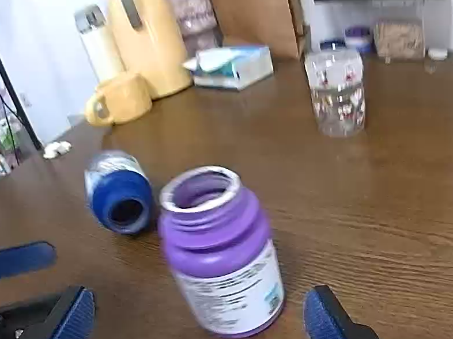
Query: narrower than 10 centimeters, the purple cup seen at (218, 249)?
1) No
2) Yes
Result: 2)
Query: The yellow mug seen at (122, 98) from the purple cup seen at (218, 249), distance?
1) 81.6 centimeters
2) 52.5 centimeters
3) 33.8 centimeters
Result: 2)
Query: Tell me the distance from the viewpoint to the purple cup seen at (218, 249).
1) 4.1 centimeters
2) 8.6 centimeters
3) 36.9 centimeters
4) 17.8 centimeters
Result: 4)
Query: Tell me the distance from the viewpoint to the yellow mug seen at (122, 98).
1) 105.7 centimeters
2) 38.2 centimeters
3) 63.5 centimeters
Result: 3)
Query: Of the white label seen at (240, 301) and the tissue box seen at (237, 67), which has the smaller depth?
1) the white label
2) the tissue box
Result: 1)
